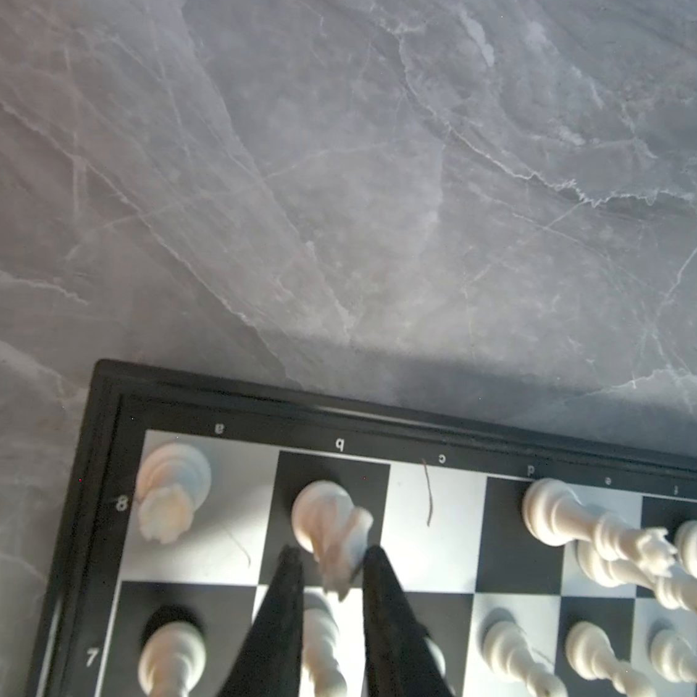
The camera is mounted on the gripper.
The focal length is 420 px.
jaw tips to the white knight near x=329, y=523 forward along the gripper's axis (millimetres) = 12
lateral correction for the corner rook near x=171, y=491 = left
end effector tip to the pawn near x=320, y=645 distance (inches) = 1.2
